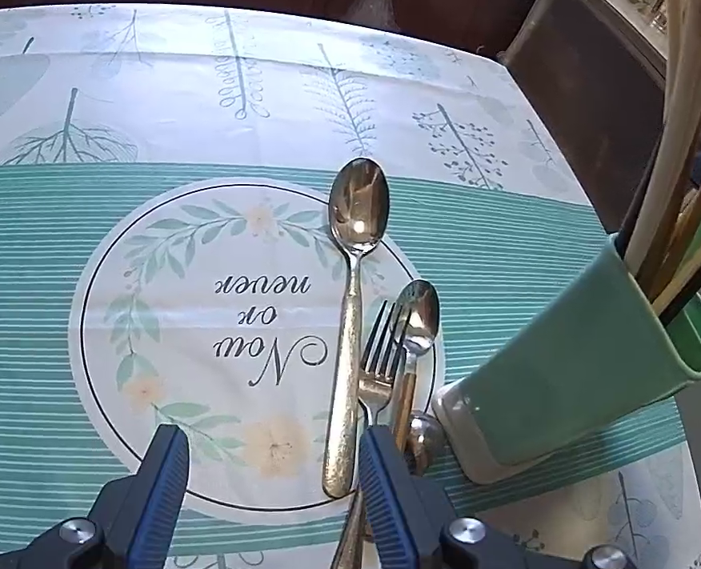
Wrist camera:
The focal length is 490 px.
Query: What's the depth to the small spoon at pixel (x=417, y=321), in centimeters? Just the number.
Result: 27.3
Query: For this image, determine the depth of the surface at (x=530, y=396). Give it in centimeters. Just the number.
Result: 20.2
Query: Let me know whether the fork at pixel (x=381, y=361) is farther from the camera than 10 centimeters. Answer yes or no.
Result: yes
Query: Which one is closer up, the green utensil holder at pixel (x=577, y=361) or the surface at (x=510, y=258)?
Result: green utensil holder at pixel (x=577, y=361)
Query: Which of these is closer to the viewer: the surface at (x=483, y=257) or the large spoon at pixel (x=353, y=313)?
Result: large spoon at pixel (x=353, y=313)
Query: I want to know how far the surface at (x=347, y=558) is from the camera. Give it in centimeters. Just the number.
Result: 19.9
